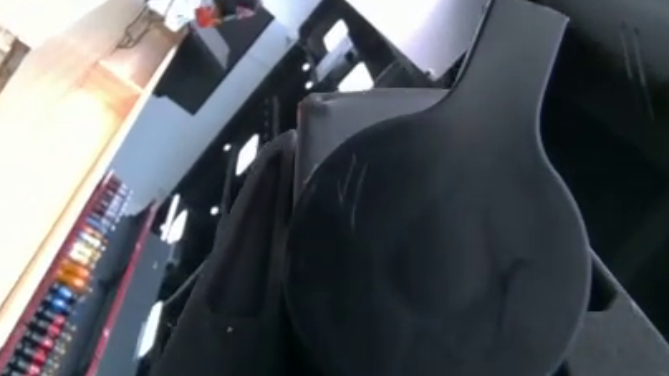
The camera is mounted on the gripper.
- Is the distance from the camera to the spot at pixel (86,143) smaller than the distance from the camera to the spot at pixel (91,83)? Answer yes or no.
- yes
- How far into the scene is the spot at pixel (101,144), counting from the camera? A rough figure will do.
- 1.2 meters
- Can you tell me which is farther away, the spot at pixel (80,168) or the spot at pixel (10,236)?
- the spot at pixel (80,168)
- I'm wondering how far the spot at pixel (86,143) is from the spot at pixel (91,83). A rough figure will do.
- 0.3 meters
